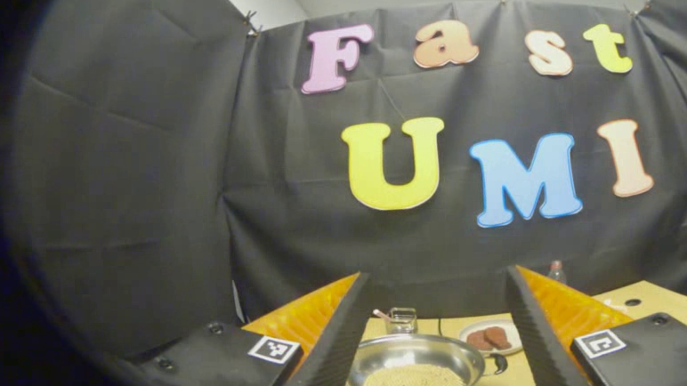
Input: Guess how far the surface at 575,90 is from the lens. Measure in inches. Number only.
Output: 29.2
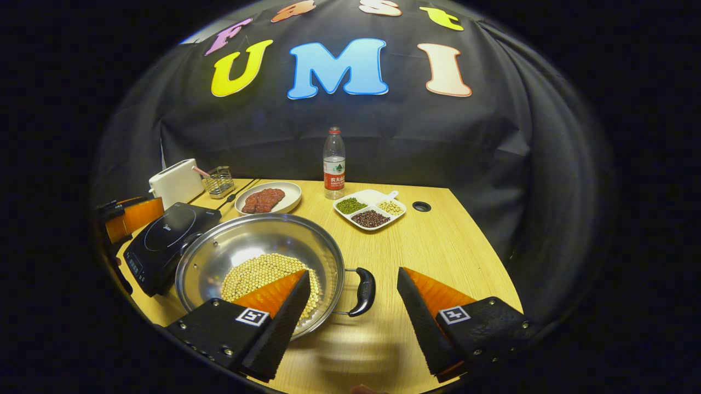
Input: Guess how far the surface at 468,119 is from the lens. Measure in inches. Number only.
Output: 16.8
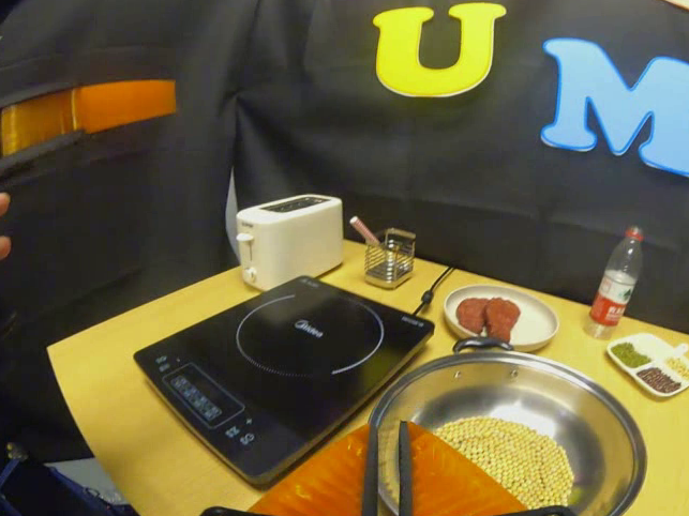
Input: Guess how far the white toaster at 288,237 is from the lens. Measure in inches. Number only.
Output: 23.3
